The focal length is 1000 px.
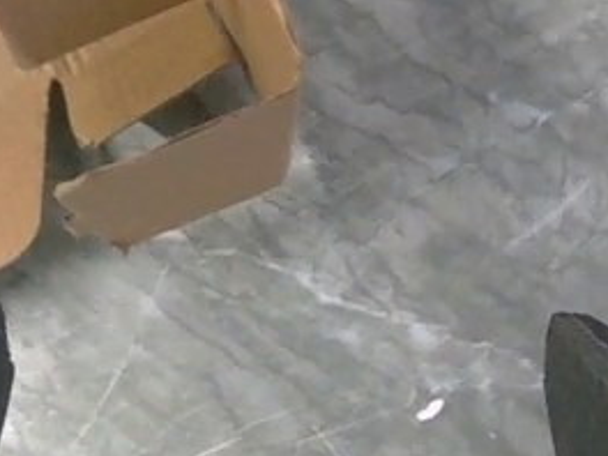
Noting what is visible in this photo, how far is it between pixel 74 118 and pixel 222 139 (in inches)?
3.23

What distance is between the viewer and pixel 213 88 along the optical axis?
0.921ft

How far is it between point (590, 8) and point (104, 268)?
153mm

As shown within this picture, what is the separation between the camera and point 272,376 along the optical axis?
0.277 m

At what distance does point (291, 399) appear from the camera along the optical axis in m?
0.276

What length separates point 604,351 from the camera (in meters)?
0.122

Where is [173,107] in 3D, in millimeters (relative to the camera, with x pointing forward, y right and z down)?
(280, -36, -34)

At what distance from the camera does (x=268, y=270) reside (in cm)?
27.9

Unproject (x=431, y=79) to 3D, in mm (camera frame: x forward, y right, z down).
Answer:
(276, 35, -41)

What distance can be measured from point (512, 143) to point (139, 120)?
0.103 metres

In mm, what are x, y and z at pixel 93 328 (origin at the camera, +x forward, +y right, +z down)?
(284, -60, 28)

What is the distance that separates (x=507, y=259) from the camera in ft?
0.889

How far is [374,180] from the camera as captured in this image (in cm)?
27.6

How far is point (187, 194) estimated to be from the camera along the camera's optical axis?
0.228 m

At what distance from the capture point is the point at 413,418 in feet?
0.891
